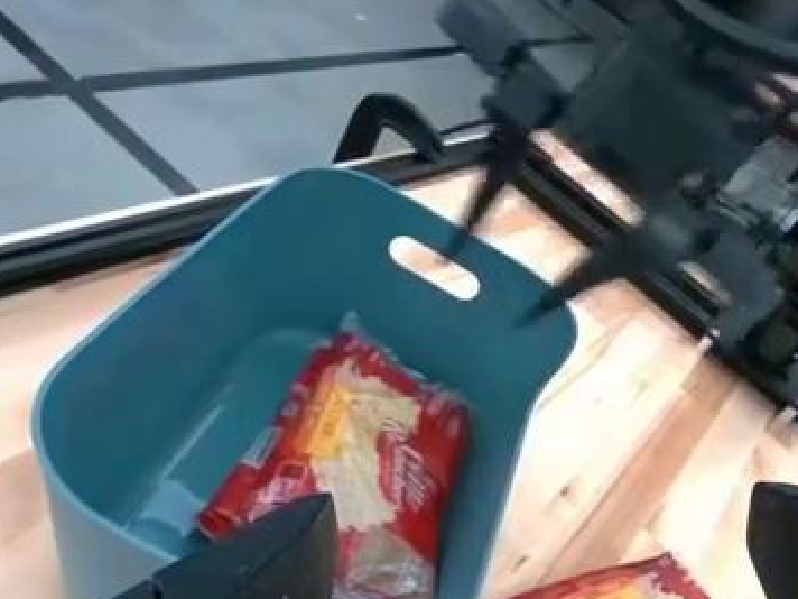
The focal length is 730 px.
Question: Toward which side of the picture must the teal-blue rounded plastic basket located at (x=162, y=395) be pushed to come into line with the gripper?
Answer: Right

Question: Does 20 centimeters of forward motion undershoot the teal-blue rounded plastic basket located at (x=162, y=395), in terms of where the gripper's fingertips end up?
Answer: Yes

